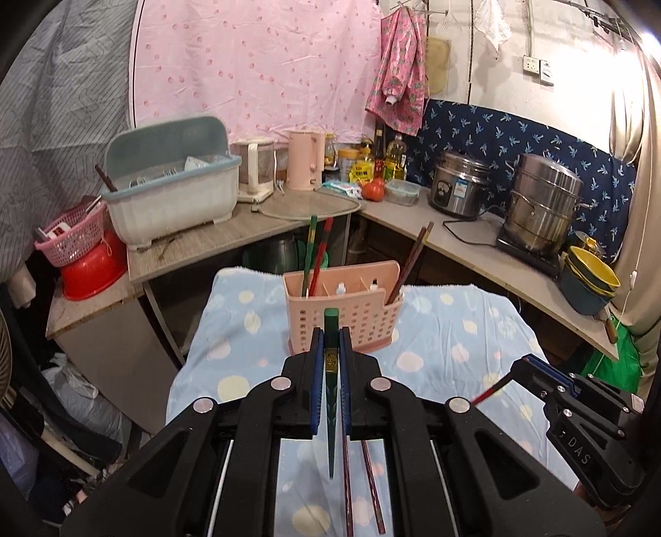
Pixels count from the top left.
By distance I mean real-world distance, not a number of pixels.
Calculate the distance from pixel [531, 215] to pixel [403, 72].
Approx. 88 centimetres.

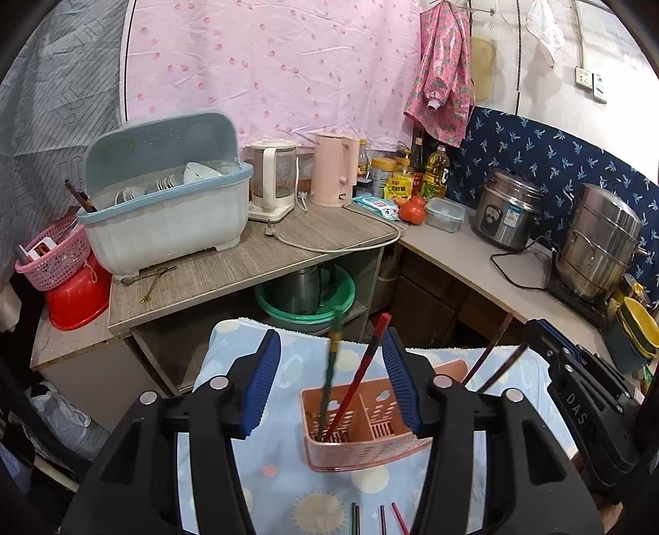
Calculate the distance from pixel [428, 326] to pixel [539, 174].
Approx. 81 centimetres.

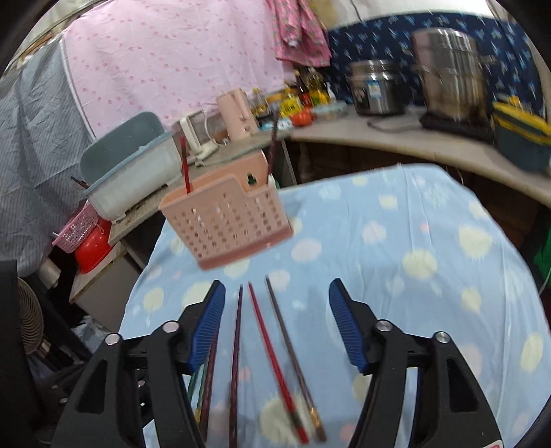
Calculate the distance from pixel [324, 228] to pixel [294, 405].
Approx. 27 centimetres.

